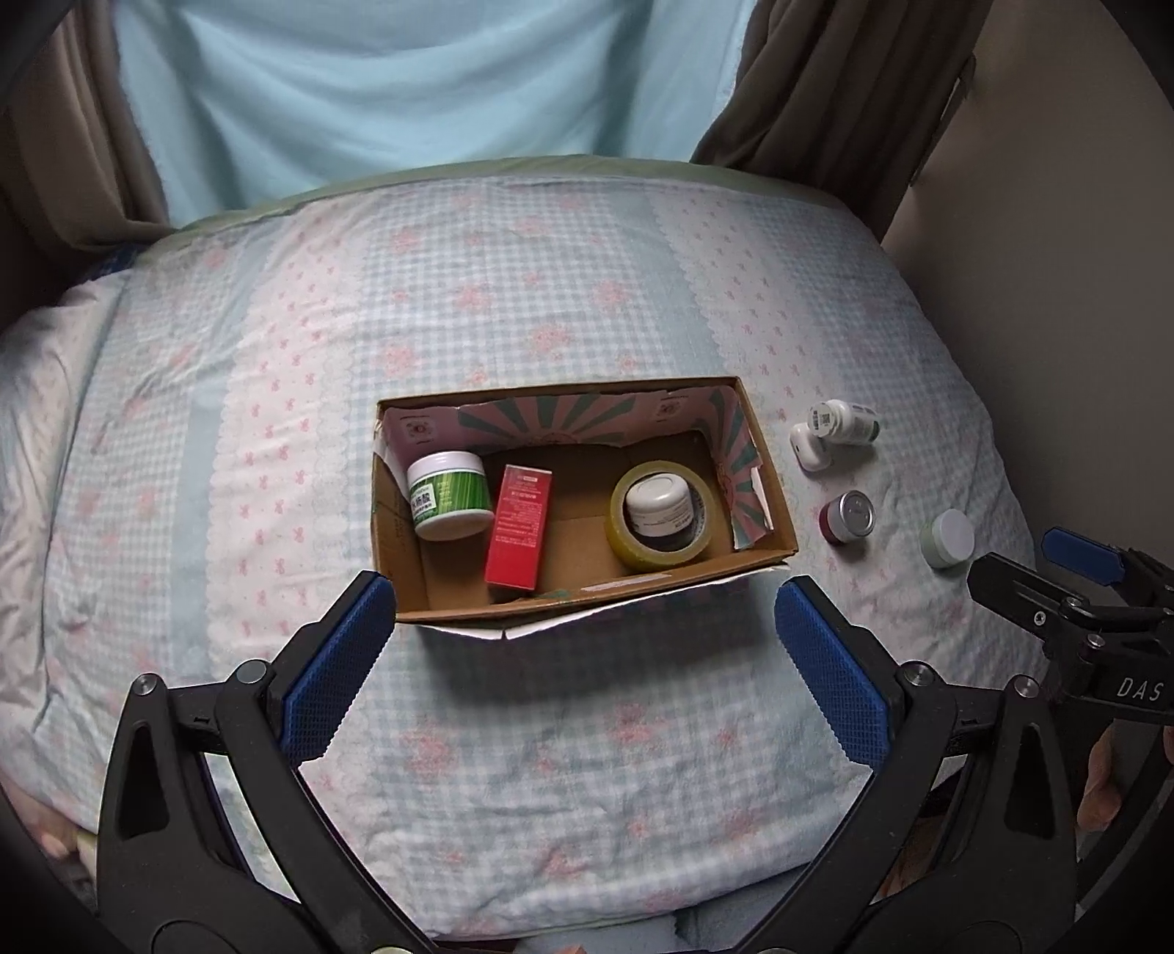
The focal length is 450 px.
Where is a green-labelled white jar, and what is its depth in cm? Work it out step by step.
Location: (450, 494)
Opposite edges: (409, 503), (488, 488)
Apparent span = sqrt((488 - 409)^2 + (503 - 488)^2) = 80 px
Actual span: about 6.6 cm
Depth = focal length * actual span / apparent span = 450 * 6.6 / 80 = 37.1 cm
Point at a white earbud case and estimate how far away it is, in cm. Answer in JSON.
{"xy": [811, 450], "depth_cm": 46.2}
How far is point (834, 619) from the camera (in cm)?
8.6
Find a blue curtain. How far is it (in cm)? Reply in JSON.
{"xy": [404, 89], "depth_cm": 62.4}
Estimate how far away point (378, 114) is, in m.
0.657
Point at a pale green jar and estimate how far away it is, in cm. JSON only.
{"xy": [949, 538], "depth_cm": 41.0}
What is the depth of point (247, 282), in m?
0.485
